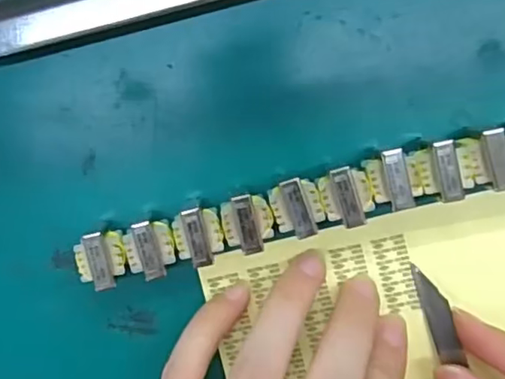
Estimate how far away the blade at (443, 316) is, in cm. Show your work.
Edges: (415, 265), (448, 365)
Actual size ≈ 3.8 cm
Size in the image = sqrt((448 - 415)^2 + (365 - 265)^2) = 105 px
Focal length ≈ 560 px
Depth = focal length * actual size / size in the image = 560 * 3.8 / 105 = 20.3 cm
